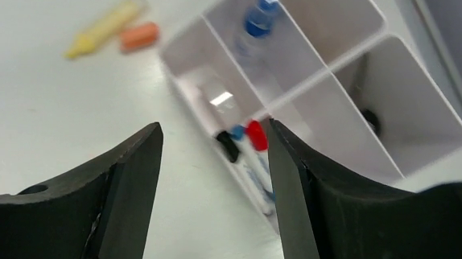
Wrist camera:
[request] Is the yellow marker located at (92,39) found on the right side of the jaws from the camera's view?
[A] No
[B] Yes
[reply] A
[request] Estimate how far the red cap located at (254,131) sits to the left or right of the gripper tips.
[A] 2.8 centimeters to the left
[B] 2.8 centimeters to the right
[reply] B
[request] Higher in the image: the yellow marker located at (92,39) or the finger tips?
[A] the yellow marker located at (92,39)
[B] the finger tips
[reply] A
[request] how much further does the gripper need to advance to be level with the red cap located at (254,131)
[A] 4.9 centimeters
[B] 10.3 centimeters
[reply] A
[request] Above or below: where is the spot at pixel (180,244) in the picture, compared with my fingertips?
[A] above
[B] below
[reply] B
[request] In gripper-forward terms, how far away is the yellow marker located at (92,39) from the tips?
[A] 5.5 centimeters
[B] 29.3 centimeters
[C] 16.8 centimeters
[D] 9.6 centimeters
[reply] C
